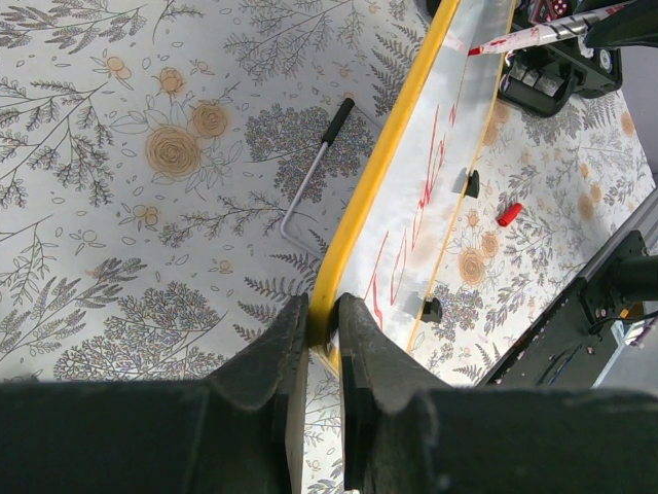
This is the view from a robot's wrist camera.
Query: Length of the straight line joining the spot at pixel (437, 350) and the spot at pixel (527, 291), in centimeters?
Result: 16.6 centimeters.
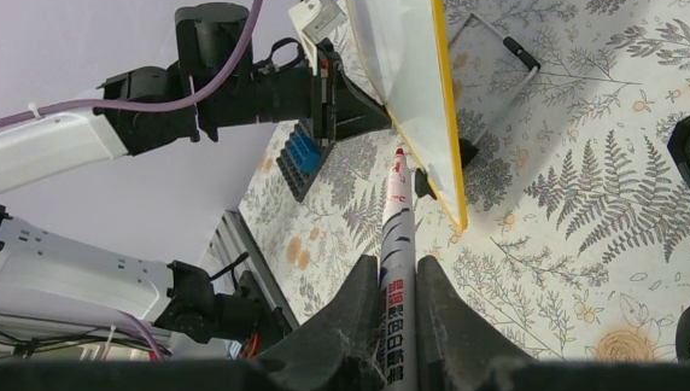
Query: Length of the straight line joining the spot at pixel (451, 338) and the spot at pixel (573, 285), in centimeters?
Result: 33.7 centimeters.
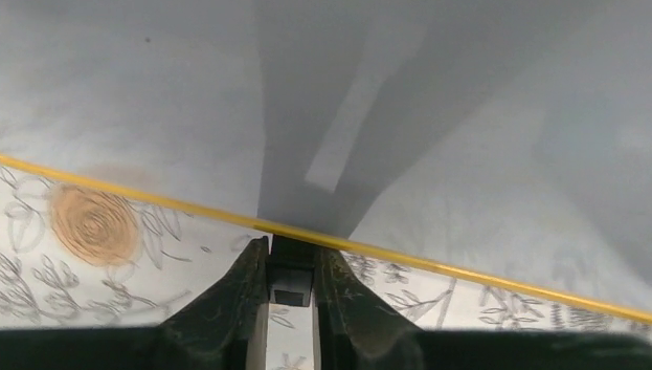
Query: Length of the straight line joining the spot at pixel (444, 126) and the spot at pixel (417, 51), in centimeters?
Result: 2.4 centimeters.
